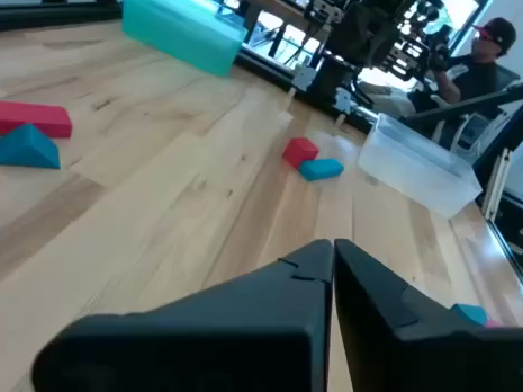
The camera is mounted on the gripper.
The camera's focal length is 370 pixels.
left or right for the blue block @ (26,149)
[a] right [b] left
-> b
How far forward, along the gripper's axis, is the blue block @ (26,149) from the tips of the jaws?
[a] 16.3 cm [b] 71.8 cm [c] 150.8 cm [d] 34.2 cm
-> a
